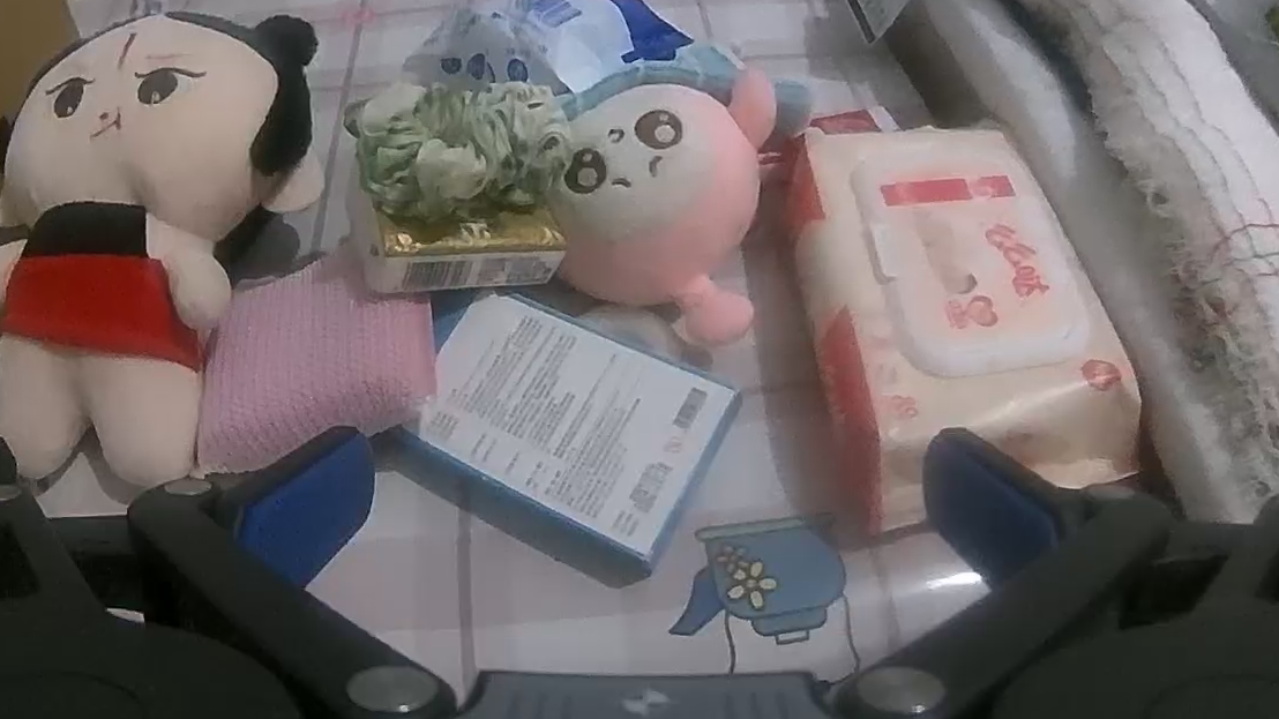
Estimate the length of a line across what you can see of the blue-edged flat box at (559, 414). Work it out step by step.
True size ≈ 8.2 cm
Opposite edges: (505, 528), (600, 331)
Size in the image = √((600 − 505)² + (528 − 331)²) = 219 px
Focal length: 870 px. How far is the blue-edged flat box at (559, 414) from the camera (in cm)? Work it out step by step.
Distance = focal length × true size / size in the image = 870 × 8.2 / 219 = 32.6 cm
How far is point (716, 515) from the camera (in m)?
0.31
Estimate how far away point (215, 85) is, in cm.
33.7
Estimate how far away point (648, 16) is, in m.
0.41
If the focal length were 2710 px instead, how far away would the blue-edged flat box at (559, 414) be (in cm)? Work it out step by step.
Distance = focal length × true size / size in the image = 2710 × 8.2 / 219 = 101.5 cm
